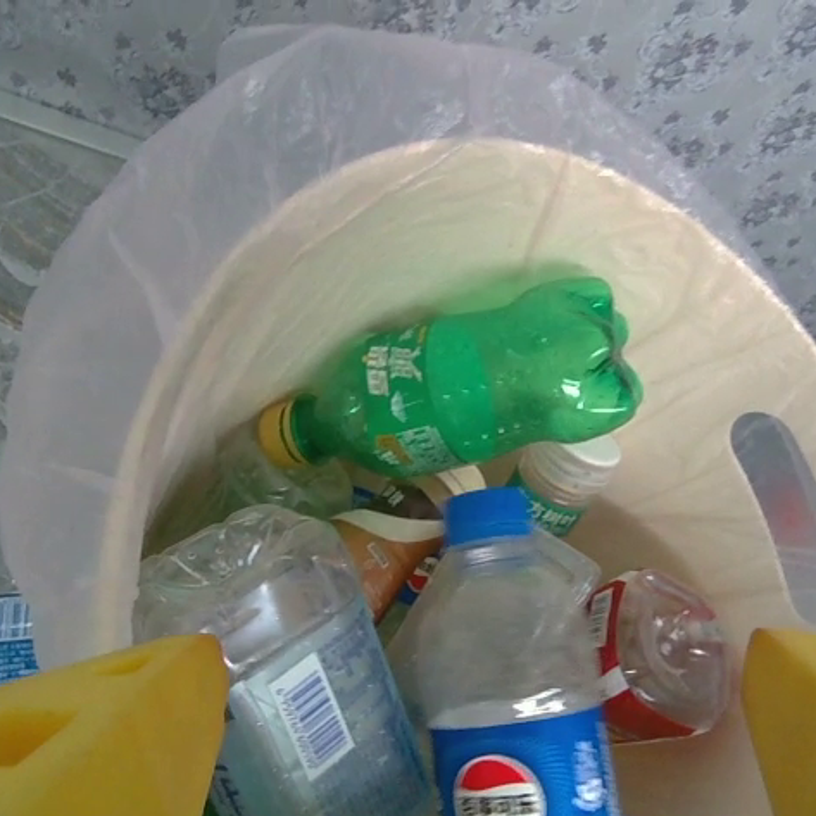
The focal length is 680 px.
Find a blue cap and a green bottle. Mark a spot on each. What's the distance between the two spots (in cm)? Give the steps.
Blue cap: at (489, 513), depth ≈ 22.4 cm
Green bottle: at (426, 397), depth ≈ 25.0 cm
Gap in the image plane ≈ 4.5 cm
Depth gap = 25.0 - 22.4 = 2.6 cm
Distance = sqrt(gap in the image plane^2 + depth gap^2) = sqrt(4.5^2 + 2.6^2) = 5.2 cm
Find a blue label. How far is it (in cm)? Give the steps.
Location: (542, 772)
Opposite edges: (438, 789), (611, 766)
Size in pixels = sqrt((611 - 438)^2 + (789 - 766)^2) = 175 px
True size ≈ 5.1 cm
Distance from the camera = focal length * true size / size in pixels = 680 * 5.1 / 175 = 19.8 cm
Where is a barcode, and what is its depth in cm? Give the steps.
Location: (304, 694)
Opposite edges: (286, 728), (338, 706)
Size in pixels = sqrt((338 - 286)^2 + (728 - 706)^2) = 56 px
True size ≈ 1.4 cm
Distance from the camera = focal length * true size / size in pixels = 680 * 1.4 / 56 = 17.0 cm
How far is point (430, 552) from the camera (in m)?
0.279
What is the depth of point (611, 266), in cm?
24.5
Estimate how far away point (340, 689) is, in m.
0.185
